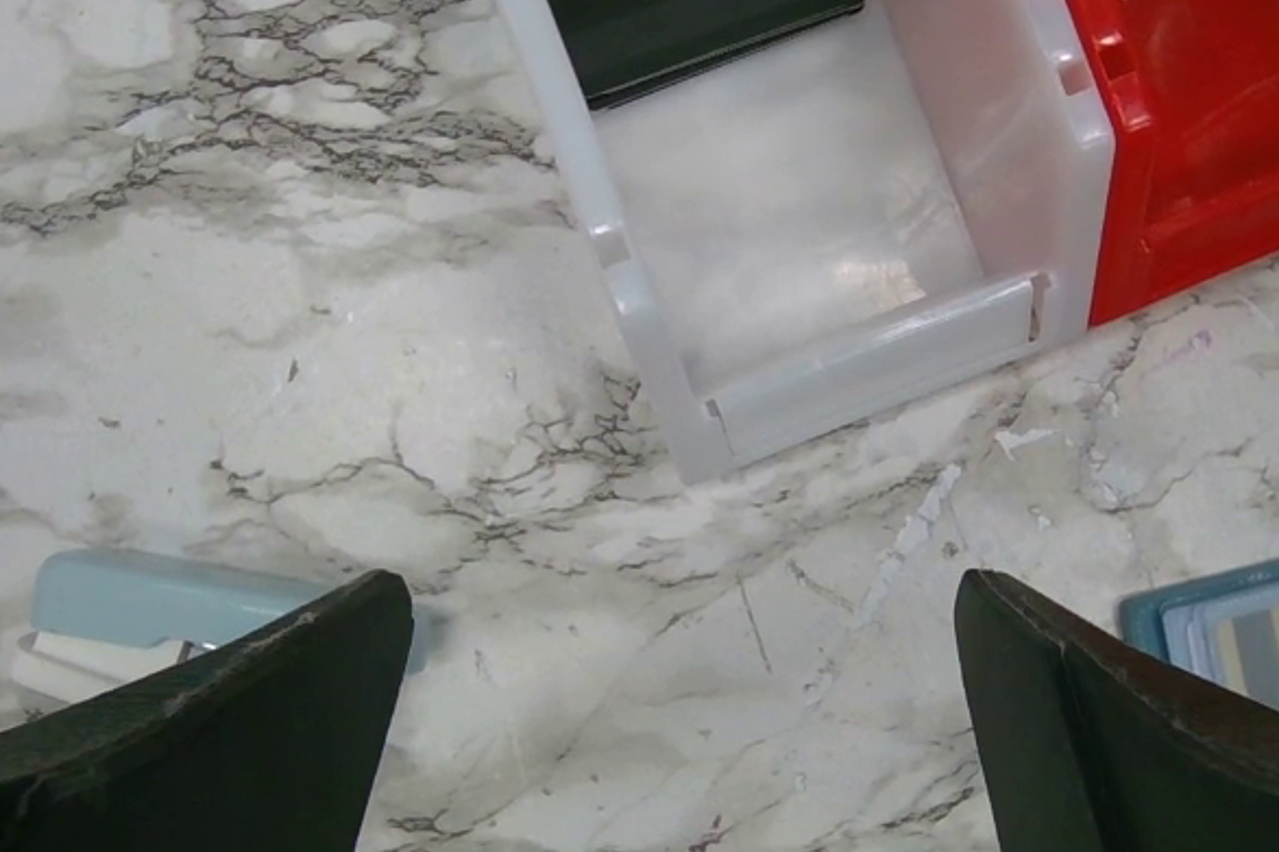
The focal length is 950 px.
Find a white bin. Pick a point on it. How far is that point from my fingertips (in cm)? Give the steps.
Where the fingertips would meet: pixel (686, 593), depth: about 14.9 cm
White bin: pixel (842, 201), depth: about 28.5 cm
Forward = object depth - fingertip depth = 28.5 - 14.9 = 13.6 cm
Right of the fingertips: about 4.0 cm
Down from the fingertips: about -10.1 cm
Total distance = sqrt(forward^2 + right^2 + down^2) = sqrt(13.6^2 + 4.0^2 + (-10.1)^2) = 17.4 cm
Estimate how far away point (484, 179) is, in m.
0.281
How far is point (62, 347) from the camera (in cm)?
27.5
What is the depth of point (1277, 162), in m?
0.294
